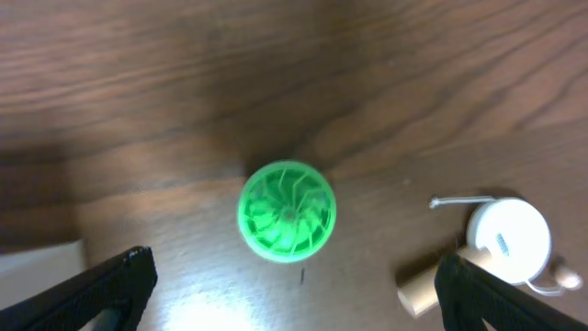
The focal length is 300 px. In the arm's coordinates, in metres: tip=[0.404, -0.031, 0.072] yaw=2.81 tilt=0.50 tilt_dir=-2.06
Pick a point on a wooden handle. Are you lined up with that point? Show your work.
Wooden handle: pixel (417, 293)
Where the gripper would land: (281, 239)
Gap right in the picture ≈ 0.078 m
Gap up in the picture ≈ -0.032 m
Picture right, in the arm's axes = (cos(yaw), sin(yaw)) = (cos(2.81), sin(2.81)) = (-0.946, 0.326)
Picture up, in the arm's axes = (-sin(yaw), cos(yaw)) = (-0.326, -0.946)
Move = gap right * picture right + gap up * picture up = 0.078 * (-0.946, 0.326) + (-0.032) * (-0.326, -0.946) = (-0.063, 0.056) m
Target = tip + move = (0.404, -0.031) + (-0.063, 0.056) = (0.341, 0.025) m
Length of the move = sqrt((-0.063)^2 + 0.056^2) = 0.084 m
Lined up (within 0.02 m)? 0.084 >= 0.02, so no
